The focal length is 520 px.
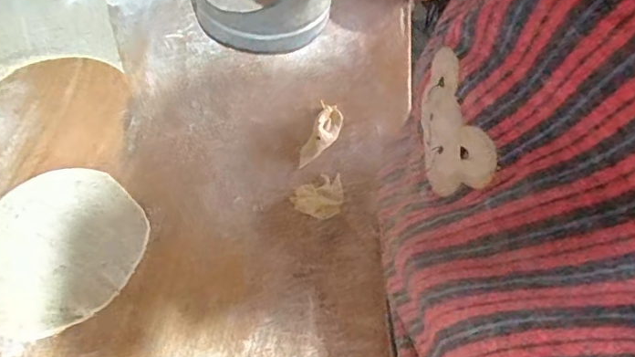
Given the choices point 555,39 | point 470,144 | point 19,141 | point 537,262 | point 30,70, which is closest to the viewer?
point 555,39

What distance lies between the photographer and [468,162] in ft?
0.831

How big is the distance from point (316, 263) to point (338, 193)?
7.7 centimetres

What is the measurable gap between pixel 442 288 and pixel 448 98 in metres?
0.093

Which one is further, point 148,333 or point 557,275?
point 148,333

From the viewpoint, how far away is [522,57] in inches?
8.46

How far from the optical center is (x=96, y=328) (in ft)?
1.391

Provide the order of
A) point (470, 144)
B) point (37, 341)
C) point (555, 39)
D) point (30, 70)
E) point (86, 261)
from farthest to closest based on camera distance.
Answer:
point (30, 70), point (86, 261), point (37, 341), point (470, 144), point (555, 39)

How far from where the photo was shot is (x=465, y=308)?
222mm

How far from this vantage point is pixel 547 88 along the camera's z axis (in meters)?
0.209

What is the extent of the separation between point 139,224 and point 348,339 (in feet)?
0.711

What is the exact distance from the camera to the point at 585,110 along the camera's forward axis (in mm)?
195

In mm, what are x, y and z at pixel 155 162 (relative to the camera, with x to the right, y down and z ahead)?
(-168, -17, 522)

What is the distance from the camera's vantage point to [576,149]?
207 mm

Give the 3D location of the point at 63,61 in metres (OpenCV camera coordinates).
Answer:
(-0.307, -0.141, 0.590)

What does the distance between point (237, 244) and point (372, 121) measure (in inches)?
8.18

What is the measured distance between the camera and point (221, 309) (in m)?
0.445

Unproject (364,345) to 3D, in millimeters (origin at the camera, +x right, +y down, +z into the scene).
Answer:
(37, 137, 440)

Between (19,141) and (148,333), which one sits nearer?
(148,333)

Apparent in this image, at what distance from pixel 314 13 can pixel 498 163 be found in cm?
42.4

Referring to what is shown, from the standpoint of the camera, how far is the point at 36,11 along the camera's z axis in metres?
0.634

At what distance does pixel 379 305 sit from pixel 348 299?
0.026 m
